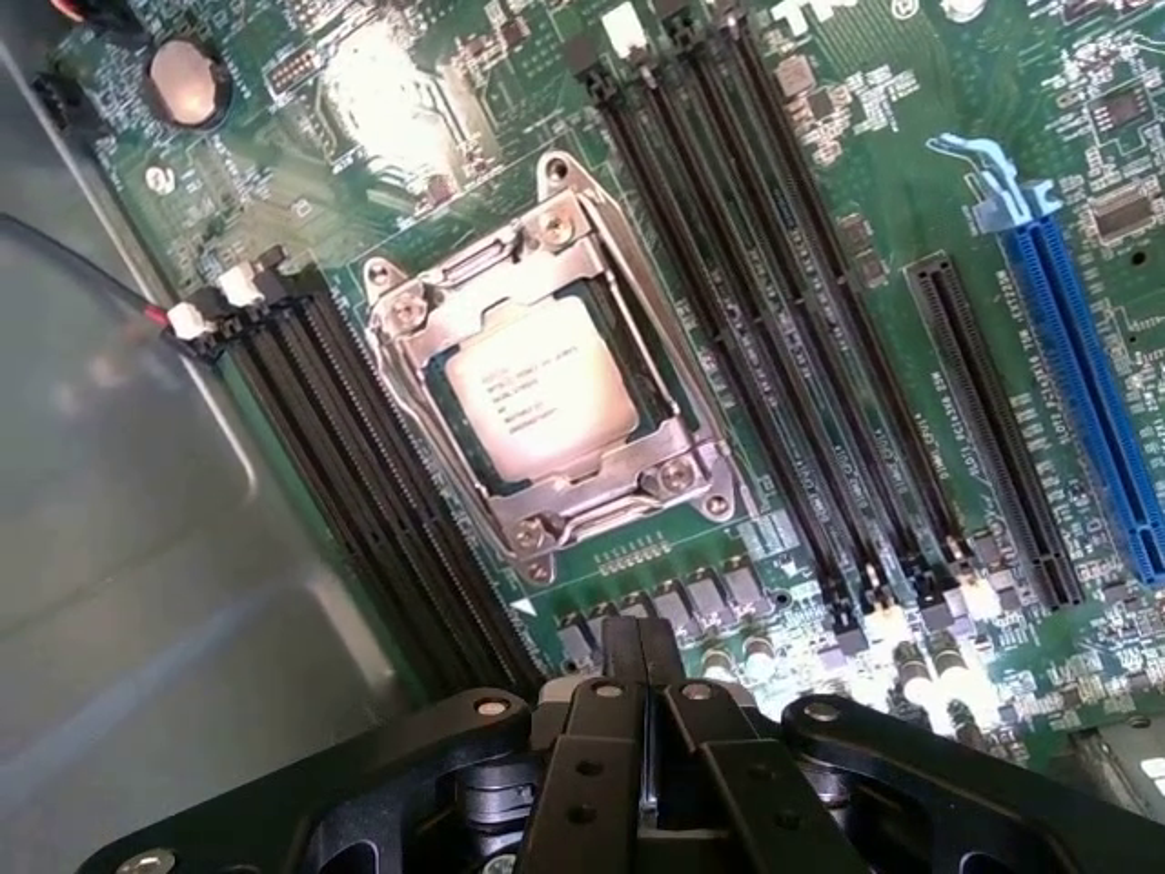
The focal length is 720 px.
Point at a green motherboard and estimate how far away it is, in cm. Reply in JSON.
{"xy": [386, 132], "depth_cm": 18.5}
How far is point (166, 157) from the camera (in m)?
0.20
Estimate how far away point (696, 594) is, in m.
0.20
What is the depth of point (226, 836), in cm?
7.5
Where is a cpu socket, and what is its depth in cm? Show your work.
Position in the image: (539, 365)
Edges: (430, 448), (674, 317)
Size in pixels = sqrt((674 - 430)**2 + (448 - 317)**2) = 277 px
Actual size ~ 7.8 cm
Distance from the camera = focal length * actual size / size in pixels = 720 * 7.8 / 277 = 20.3 cm
